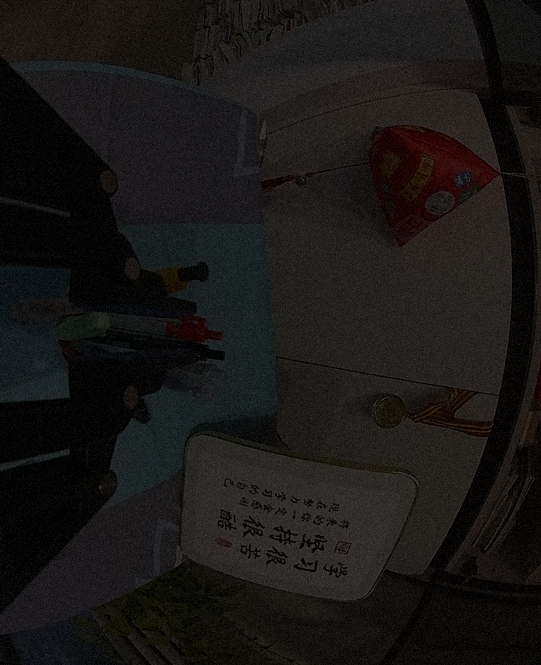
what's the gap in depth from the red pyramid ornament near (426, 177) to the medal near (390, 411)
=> 19.9 cm
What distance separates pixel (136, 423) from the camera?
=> 23.5 cm
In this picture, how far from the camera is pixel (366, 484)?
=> 23.0 cm
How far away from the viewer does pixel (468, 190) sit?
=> 28.2 cm
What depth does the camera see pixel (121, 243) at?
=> 6.9 cm
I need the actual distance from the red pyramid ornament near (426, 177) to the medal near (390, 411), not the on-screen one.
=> 38.4 cm
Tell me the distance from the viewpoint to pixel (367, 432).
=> 52.3 cm
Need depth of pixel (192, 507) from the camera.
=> 27.1 cm
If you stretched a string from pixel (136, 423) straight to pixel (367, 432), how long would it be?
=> 44.4 cm
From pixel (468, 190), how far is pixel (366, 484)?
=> 38.4 cm
